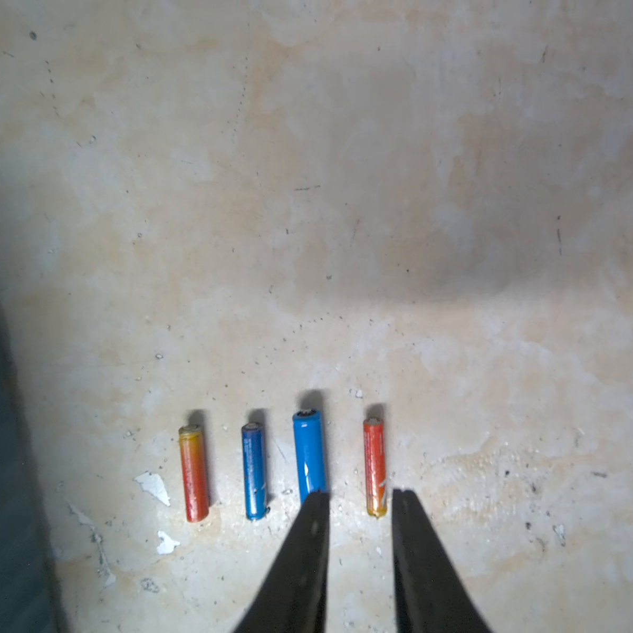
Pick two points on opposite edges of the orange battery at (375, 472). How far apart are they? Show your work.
True span ~ 4.5 cm
Edge pixels: (373, 417), (378, 517)
Span in the image = sqrt((378 - 373)**2 + (517 - 417)**2) = 100 px
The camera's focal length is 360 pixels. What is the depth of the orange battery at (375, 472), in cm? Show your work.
Distance = focal length * true span / span in the image = 360 * 4.5 / 100 = 16.2 cm
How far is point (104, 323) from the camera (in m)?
0.175
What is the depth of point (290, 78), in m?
0.169
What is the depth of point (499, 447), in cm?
17.9
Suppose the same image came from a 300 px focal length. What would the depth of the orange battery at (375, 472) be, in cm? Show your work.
Distance = focal length * true span / span in the image = 300 * 4.5 / 100 = 13.5 cm
